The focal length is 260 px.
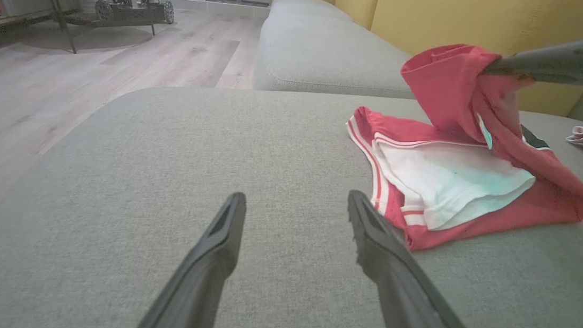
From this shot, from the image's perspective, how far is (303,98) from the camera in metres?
0.44

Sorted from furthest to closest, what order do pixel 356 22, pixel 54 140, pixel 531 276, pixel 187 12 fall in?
pixel 187 12 → pixel 356 22 → pixel 54 140 → pixel 531 276

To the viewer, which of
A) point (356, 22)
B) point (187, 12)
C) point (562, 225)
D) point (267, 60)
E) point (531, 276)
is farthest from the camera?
point (187, 12)

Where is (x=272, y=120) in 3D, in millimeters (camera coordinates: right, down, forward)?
(-26, -59, 357)

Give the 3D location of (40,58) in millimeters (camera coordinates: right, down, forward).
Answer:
(-1493, -630, 1518)

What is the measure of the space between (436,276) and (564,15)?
755 millimetres

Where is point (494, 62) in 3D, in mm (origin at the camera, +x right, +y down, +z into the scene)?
(169, -85, 212)

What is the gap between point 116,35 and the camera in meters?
2.08

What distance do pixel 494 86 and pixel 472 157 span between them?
7.6cm

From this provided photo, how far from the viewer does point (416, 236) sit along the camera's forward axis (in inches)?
7.98

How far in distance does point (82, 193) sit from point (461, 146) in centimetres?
38.1

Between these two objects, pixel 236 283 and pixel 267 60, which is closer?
pixel 236 283

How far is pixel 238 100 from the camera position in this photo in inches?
16.41

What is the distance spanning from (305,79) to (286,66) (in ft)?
0.26

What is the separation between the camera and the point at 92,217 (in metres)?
0.21

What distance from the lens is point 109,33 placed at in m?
2.10

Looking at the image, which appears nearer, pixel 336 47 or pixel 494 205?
pixel 494 205

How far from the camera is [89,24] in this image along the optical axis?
206.7 centimetres

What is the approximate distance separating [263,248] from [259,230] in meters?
0.02

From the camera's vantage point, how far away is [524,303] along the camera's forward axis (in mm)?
186

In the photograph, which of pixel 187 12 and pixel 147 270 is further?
pixel 187 12

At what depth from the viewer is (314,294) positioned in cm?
17.7

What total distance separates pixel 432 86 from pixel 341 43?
2.338 ft
